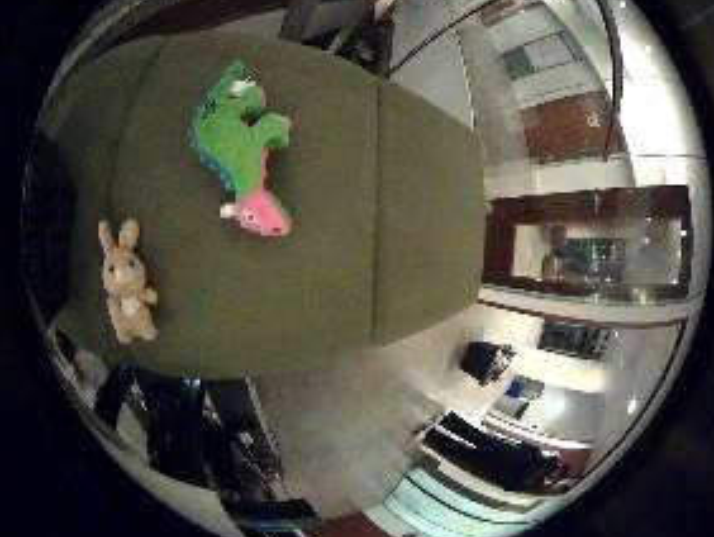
farther of the spot at pixel (431,89) and the spot at pixel (530,153): the spot at pixel (431,89)
the spot at pixel (494,262) depth beyond the spot at pixel (289,381): 56.1 centimetres
the spot at pixel (254,158) camera distance: 20.8 centimetres
the spot at pixel (469,322) observed depth: 165.4 centimetres
the spot at pixel (525,191)–the spot at pixel (289,381) distance: 218.1 centimetres
